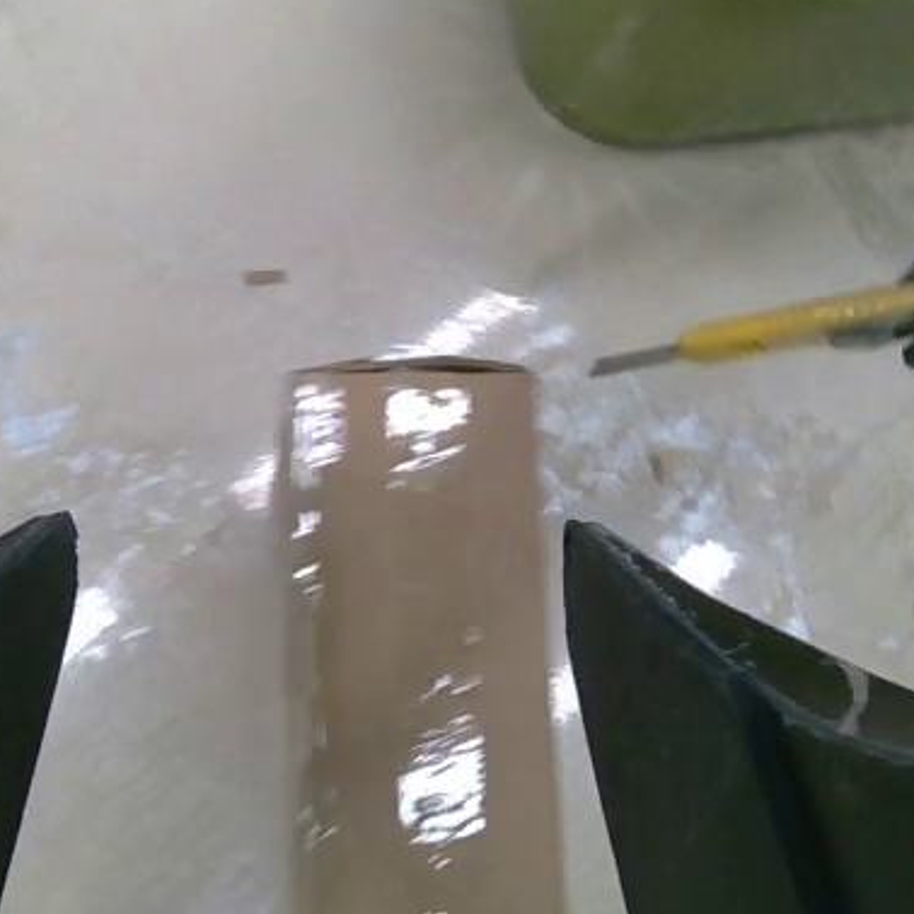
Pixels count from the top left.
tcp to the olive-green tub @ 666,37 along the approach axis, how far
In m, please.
0.239

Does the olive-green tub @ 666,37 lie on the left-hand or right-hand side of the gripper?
right

